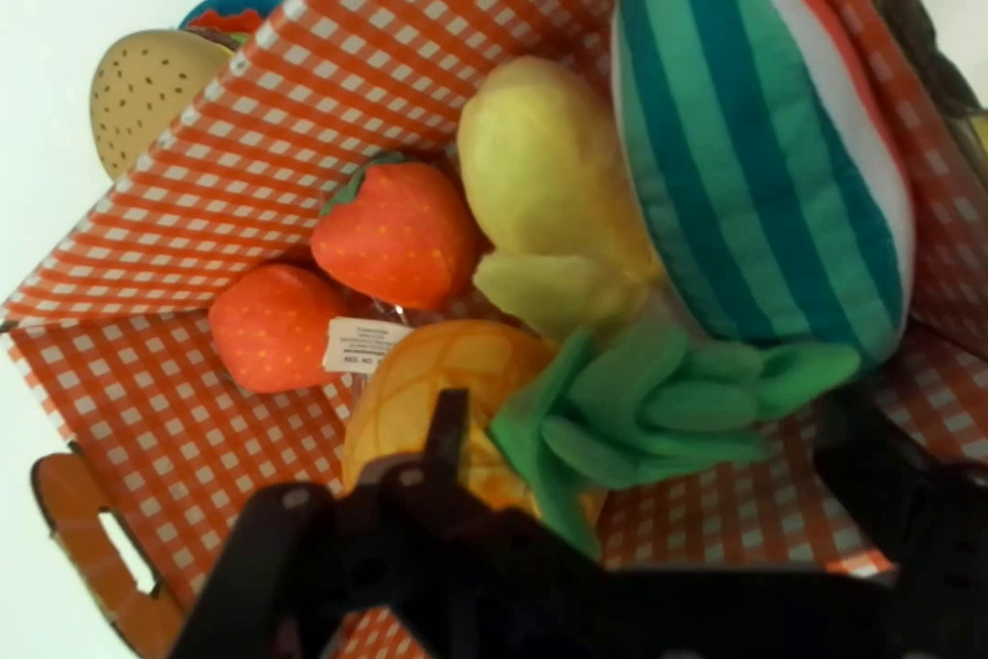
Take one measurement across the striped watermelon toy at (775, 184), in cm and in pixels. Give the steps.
True size ≈ 5.5 cm
Endpoints: (635, 184), (907, 184)
Apparent size = 907 − 635 = 272 px
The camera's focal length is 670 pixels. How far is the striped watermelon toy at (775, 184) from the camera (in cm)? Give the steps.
Depth = focal length × true size / apparent size = 670 × 5.5 / 272 = 13.5 cm
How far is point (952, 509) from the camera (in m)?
0.10
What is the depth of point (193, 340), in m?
0.27
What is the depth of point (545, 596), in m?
0.08
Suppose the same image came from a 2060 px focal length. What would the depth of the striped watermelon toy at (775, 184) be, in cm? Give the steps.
Depth = focal length × true size / apparent size = 2060 × 5.5 / 272 = 41.7 cm
